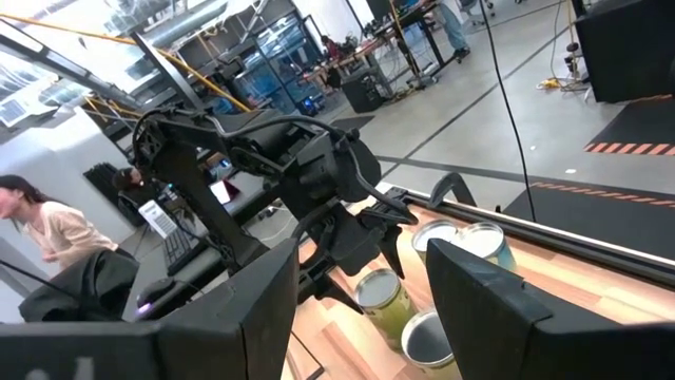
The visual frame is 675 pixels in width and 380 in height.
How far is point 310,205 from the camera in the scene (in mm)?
400

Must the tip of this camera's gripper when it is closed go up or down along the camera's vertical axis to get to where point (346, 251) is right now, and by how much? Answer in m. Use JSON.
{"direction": "down", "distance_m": 0.047}

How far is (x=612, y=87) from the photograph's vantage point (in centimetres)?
210.5

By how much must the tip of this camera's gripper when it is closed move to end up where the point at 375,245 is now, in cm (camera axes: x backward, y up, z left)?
(-27.2, -4.0, -3.6)

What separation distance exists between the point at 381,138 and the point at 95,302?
10.543ft

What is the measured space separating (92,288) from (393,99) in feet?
14.717

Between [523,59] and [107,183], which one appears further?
[107,183]

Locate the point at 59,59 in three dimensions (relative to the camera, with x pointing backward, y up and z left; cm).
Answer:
(-320.8, 127.1, 262.1)

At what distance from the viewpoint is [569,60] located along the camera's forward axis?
9.009 feet

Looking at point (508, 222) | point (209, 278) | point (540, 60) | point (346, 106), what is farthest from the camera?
point (346, 106)

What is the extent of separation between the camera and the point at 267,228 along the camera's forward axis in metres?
3.555

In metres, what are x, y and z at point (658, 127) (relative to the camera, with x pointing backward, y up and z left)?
(-1.763, 0.344, -1.700)

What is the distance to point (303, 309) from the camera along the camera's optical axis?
676 millimetres

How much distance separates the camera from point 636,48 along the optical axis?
187.3 centimetres

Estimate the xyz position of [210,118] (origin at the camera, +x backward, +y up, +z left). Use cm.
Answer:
(-43.6, 9.5, 15.9)

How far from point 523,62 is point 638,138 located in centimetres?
215.3

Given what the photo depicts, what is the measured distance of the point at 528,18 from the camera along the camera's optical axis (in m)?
4.853

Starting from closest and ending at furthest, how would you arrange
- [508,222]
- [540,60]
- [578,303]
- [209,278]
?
[578,303], [508,222], [209,278], [540,60]

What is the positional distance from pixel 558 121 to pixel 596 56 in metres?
0.447

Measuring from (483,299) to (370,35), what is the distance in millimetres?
5173

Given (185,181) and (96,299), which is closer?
(185,181)

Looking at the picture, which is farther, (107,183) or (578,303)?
(107,183)

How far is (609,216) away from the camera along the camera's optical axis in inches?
57.82

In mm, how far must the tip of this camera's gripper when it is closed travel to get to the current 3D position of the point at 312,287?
318

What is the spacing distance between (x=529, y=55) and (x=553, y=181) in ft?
8.032

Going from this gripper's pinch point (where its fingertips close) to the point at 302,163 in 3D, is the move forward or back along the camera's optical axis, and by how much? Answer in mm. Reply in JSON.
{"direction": "forward", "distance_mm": 263}

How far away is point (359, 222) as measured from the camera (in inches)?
15.41
